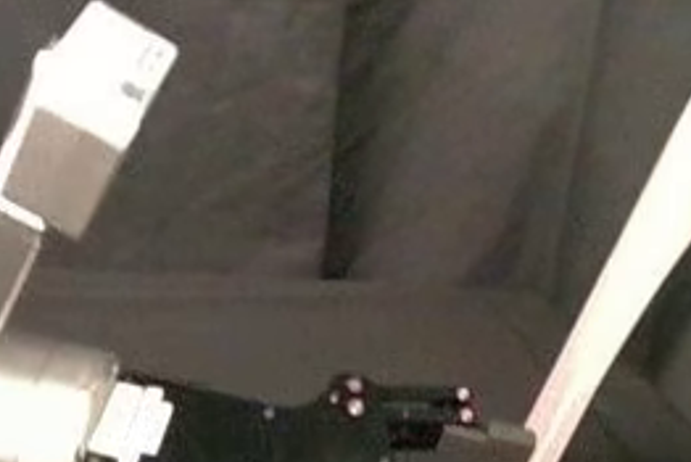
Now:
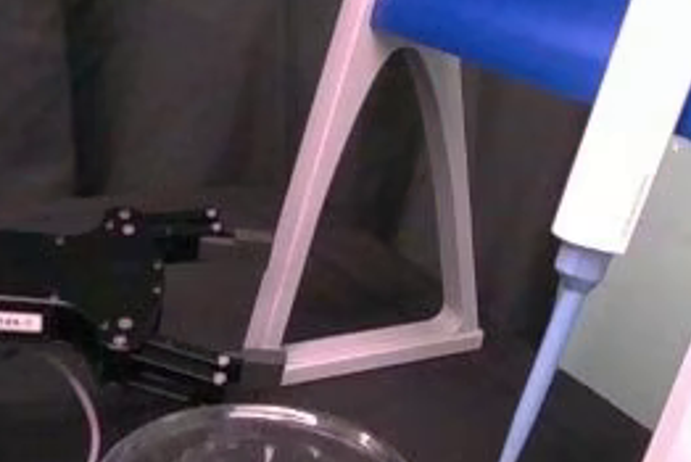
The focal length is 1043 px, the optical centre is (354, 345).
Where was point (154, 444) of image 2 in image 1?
out of view
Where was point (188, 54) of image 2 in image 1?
[467, 138]
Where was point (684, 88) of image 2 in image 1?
out of view
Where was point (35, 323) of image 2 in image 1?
out of view
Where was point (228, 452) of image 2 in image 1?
out of view
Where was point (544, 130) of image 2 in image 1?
out of view
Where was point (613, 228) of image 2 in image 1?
out of view
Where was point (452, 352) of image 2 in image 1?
out of view
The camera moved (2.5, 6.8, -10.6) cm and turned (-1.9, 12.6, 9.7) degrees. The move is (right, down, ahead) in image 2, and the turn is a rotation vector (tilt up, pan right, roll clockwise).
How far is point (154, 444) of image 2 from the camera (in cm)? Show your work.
Same point in image 1: out of view, so can't triangulate
Depth ≈ 32.7 cm
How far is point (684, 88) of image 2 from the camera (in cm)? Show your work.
Same point in image 1: out of view, so can't triangulate
Depth ≈ 36.4 cm
